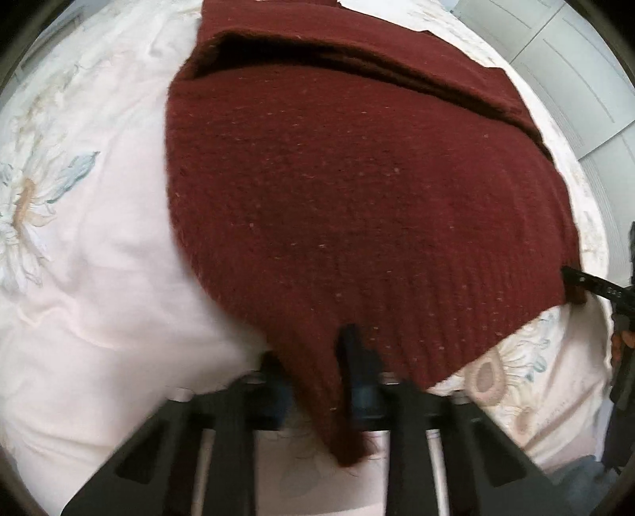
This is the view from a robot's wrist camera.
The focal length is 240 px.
Operator: Check whether the distance from the camera to the dark red knit garment seen at [357, 206] is below 20 centimetres. Return a boolean.
Robot: True
Operator: Which has the larger distance to the camera, pixel [330, 154] or pixel [154, 267]?
Robot: pixel [330, 154]
Operator: Next, the distance between pixel [130, 193] and the dark red knit garment seen at [357, 206]. [centimetres]
Robot: 14.3
Operator: How far is pixel [130, 193] from where the picture was taken (centimetres)?
Robot: 11.6
Operator: Checking: how far is pixel [282, 139] from my camera right now (centimetres)?
Robot: 13.2
Operator: Guess how far pixel [384, 271] is from the lens. [centimetres]
Robot: 13.0
